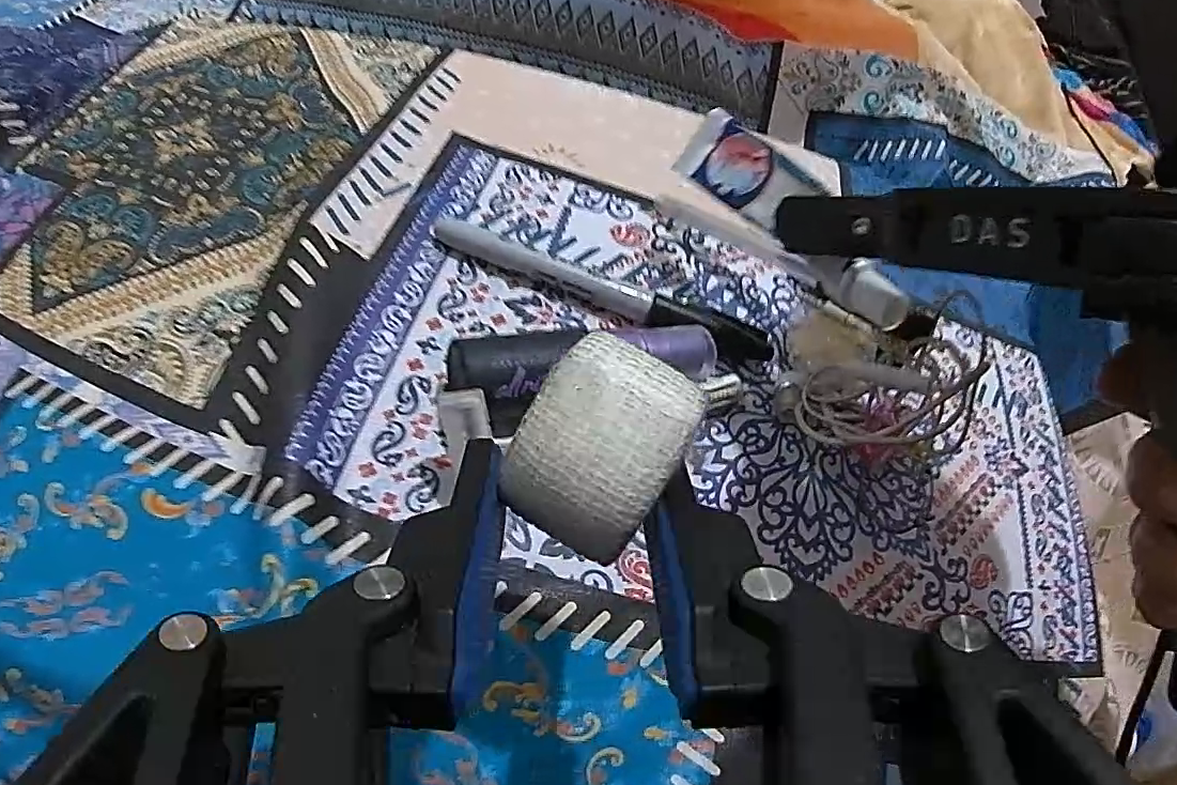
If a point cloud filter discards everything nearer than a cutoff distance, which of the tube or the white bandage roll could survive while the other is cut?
the tube
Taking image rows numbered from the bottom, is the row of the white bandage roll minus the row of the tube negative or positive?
negative
